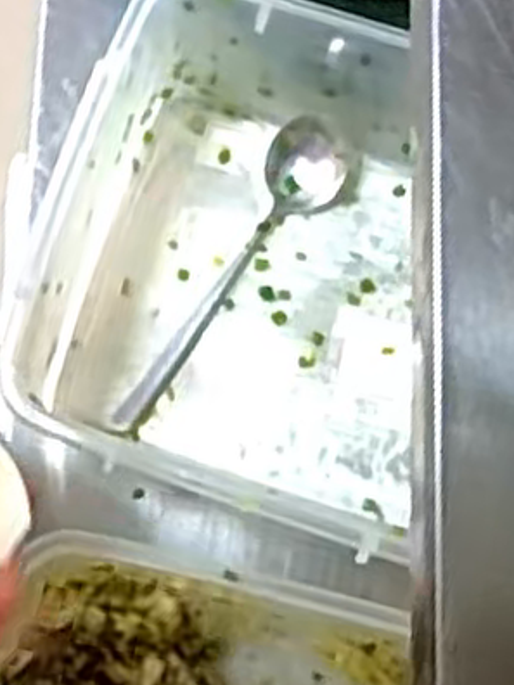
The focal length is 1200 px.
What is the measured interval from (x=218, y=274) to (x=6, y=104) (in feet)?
3.10

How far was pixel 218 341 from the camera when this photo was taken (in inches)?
25.29

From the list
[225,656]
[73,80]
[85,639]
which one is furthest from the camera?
[73,80]

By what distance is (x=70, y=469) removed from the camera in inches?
24.61

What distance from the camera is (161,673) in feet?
1.69

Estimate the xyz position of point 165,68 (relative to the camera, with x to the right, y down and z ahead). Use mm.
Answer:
(-49, -148, 640)

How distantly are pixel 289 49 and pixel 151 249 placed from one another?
0.13 metres

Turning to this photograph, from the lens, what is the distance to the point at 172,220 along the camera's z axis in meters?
0.66

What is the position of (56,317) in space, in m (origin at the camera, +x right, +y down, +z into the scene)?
(-0.104, -0.013, 0.625)

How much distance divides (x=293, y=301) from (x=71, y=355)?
0.12 meters

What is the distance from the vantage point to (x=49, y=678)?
1.650ft

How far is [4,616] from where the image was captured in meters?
0.41

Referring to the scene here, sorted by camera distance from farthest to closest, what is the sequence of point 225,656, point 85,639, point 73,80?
point 73,80
point 225,656
point 85,639

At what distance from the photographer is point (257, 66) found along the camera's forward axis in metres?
0.63

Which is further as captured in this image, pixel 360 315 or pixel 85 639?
pixel 360 315

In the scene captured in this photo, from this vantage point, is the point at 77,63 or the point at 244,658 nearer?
the point at 244,658

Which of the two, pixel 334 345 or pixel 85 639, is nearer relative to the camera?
pixel 85 639

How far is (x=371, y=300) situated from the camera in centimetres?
65.2

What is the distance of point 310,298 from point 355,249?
39 mm

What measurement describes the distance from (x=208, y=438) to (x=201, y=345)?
0.163 ft

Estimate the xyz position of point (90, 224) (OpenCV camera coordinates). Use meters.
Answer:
(-0.086, -0.061, 0.617)

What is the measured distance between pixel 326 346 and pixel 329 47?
157mm

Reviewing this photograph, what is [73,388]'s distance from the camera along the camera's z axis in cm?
63.1
